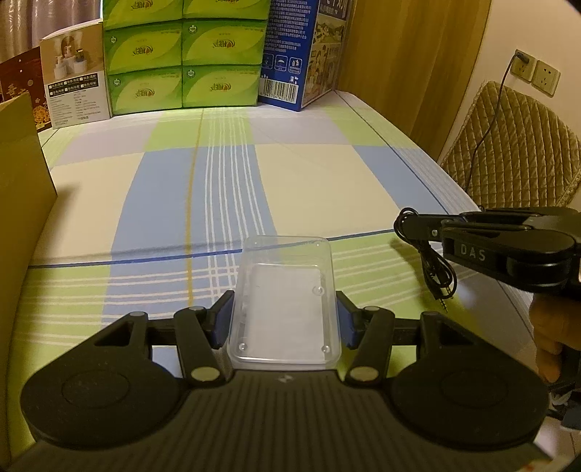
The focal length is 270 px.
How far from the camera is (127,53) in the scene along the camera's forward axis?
1.002 feet

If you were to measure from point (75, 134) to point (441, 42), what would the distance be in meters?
0.913

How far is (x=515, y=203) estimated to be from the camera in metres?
0.537

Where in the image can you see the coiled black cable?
[430, 251]

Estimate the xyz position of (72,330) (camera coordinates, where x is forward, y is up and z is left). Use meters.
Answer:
(0.138, -0.072, 0.152)

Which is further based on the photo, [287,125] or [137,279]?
[287,125]

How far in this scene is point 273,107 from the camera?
0.453 metres

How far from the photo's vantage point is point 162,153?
1.007 feet

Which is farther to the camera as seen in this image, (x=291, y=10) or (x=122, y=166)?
(x=291, y=10)

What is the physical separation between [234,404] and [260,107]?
471 millimetres

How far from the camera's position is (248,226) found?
23.8cm

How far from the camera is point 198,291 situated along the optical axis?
185 millimetres

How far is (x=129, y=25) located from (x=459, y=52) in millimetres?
872

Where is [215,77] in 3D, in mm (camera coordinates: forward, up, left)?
(386, 252, 115)

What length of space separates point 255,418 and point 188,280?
0.517 ft

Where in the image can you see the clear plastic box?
(284,303)

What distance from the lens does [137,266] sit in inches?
7.47

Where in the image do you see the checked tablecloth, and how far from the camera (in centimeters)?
[309, 174], 30.9 centimeters

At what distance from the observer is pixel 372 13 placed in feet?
1.509
